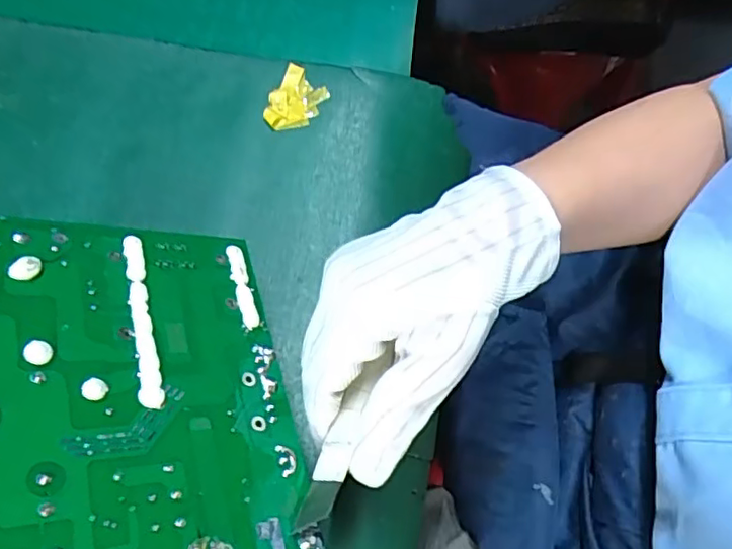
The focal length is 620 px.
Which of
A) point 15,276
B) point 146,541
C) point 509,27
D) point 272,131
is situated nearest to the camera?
point 146,541

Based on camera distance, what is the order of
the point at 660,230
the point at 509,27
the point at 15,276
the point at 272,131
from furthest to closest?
the point at 509,27, the point at 272,131, the point at 660,230, the point at 15,276

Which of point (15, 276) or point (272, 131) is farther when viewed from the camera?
point (272, 131)

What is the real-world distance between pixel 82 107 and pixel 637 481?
0.43 metres

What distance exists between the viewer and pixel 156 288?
0.28 metres

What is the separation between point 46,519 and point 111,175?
0.24 meters

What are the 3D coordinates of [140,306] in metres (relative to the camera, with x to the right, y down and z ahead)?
(-0.098, 0.014, 0.267)

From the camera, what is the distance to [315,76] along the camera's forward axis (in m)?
0.43

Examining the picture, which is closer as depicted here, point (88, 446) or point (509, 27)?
point (88, 446)

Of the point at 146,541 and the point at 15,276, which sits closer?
the point at 146,541

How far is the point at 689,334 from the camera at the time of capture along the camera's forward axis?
334 mm

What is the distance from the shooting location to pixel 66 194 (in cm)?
38.7

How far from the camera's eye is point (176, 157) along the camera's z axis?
398mm

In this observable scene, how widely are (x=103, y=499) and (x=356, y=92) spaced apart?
0.31 metres

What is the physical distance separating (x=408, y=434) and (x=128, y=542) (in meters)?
0.11

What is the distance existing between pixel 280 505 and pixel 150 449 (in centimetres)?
5.7

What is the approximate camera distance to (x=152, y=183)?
1.278 ft

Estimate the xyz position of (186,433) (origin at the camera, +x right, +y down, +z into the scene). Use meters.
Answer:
(-0.072, 0.064, 0.248)

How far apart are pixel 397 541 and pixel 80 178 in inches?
11.46

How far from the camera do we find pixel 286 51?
44.4 centimetres

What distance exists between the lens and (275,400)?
10.94 inches

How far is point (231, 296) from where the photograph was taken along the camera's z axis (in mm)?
299

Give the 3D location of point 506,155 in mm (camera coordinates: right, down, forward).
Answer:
(131, -111, 575)
